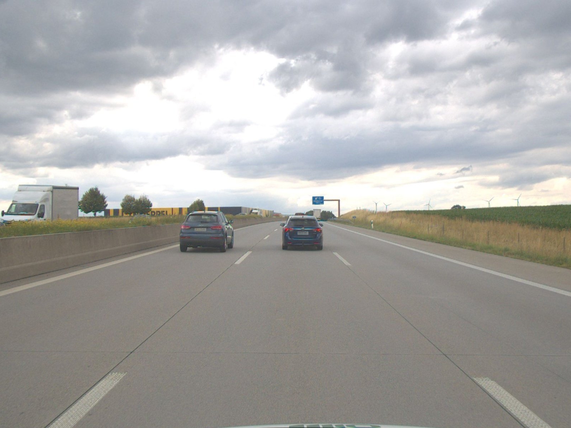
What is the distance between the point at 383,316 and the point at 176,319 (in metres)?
3.03

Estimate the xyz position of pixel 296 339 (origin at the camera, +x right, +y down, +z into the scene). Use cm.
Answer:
(14, 146, 709)

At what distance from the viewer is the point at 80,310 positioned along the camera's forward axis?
29.9 feet

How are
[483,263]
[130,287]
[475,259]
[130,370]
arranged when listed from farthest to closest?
[475,259] > [483,263] > [130,287] > [130,370]

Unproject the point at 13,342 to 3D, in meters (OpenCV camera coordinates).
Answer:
(-3.15, 1.42, 6.79)

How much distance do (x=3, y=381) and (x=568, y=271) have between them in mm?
14976

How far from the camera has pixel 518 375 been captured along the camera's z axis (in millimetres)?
5505

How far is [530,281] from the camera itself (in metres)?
13.3

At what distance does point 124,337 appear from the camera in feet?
23.2

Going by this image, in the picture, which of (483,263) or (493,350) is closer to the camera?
(493,350)

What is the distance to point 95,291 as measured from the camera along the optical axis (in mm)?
11186

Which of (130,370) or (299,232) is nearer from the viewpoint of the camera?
(130,370)

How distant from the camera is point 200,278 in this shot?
13670 mm

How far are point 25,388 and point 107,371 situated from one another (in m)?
0.78

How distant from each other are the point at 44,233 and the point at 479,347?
13.9 metres

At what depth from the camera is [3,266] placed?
12562 mm

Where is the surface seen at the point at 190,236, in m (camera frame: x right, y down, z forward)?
(-3.32, 0.76, 20.24)

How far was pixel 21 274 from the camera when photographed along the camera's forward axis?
1320 cm

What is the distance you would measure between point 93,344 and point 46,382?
151 cm

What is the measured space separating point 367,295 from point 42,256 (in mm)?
8397

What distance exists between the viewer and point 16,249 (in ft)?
43.4

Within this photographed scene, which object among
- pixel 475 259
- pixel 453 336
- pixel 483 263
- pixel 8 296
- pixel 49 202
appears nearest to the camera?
pixel 453 336

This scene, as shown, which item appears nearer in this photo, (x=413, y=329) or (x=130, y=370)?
(x=130, y=370)
